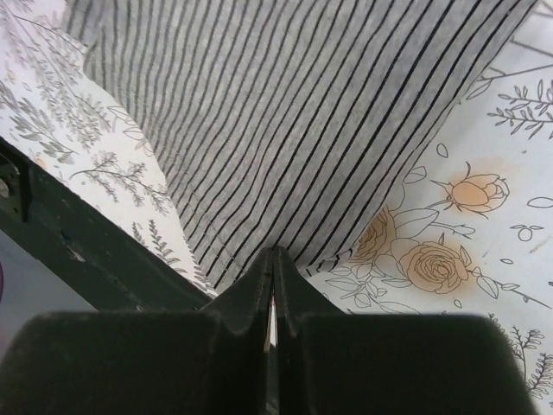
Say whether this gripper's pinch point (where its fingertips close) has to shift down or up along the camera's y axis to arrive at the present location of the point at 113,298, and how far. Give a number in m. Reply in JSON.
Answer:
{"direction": "down", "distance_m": 0.059}

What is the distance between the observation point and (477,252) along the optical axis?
14.1cm

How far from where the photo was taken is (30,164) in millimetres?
285

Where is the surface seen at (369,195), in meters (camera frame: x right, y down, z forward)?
(0.040, -0.007, 0.145)

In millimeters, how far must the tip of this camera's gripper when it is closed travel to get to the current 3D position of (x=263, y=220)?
21

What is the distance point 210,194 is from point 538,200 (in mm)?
145

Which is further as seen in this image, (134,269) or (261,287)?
(134,269)

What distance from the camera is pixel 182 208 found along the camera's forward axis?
7.93 inches

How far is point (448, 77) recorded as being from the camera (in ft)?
0.391

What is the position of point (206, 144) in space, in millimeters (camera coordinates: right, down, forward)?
(-37, -35, 177)

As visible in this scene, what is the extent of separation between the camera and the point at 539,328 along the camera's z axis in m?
0.142

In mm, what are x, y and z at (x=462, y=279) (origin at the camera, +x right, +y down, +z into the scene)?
(82, 30, 149)

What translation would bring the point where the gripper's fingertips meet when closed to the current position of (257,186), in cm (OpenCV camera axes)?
(-0.8, -3.1, 1.5)

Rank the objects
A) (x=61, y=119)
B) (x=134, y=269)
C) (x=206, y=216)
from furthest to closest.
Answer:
(x=134, y=269), (x=61, y=119), (x=206, y=216)

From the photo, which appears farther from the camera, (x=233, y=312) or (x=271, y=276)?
(x=271, y=276)

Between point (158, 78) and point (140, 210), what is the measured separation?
95mm

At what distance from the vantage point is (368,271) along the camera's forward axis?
168mm

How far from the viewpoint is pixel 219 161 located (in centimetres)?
17.5

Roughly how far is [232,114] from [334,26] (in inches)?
2.41

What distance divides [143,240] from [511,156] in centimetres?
22.4

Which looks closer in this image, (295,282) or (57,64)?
(295,282)

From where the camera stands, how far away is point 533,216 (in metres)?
0.127

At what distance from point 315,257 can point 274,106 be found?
0.233 feet

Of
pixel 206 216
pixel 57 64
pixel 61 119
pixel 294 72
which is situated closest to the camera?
pixel 294 72

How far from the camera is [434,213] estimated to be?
143mm

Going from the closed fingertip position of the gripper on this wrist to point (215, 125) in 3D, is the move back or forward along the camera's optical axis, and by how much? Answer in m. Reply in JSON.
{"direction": "forward", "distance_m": 0.022}

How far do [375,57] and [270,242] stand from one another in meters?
0.090
